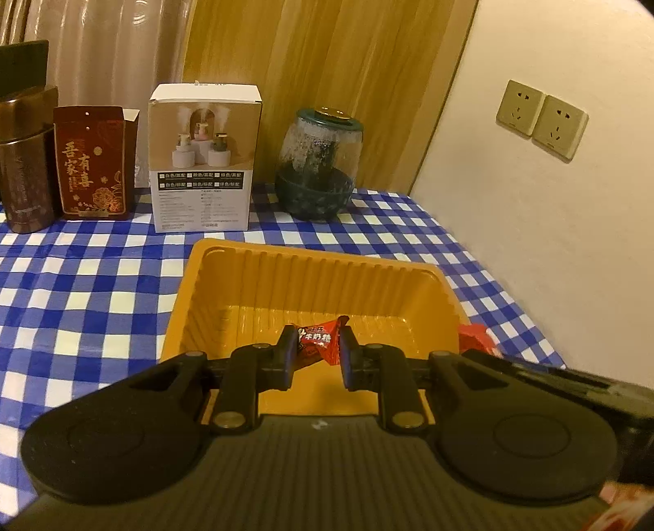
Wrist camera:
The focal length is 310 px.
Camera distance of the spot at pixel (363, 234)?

48.7 cm.

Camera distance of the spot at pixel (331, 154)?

40.7 cm.

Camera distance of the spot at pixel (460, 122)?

52.5 cm.

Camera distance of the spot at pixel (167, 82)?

97.7 cm.

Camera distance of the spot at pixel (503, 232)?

46.4 cm.

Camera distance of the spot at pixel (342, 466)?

4.7 cm.

